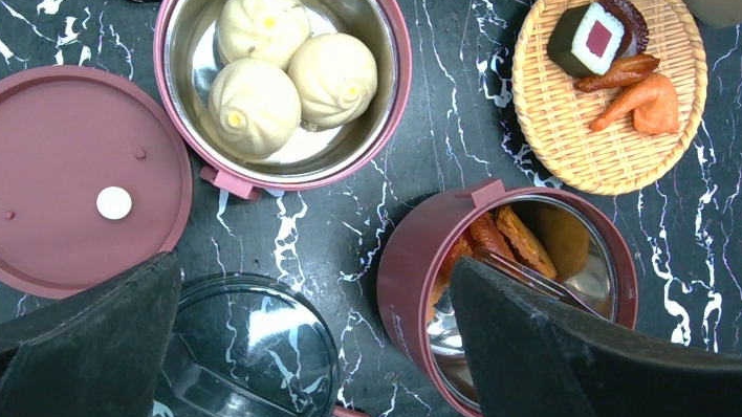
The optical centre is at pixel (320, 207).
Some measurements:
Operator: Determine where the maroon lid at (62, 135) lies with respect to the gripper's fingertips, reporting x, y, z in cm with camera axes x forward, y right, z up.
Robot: (13.4, -16.1, 6.3)
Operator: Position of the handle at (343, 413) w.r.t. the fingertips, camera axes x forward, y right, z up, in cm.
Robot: (18.5, 1.9, -13.4)
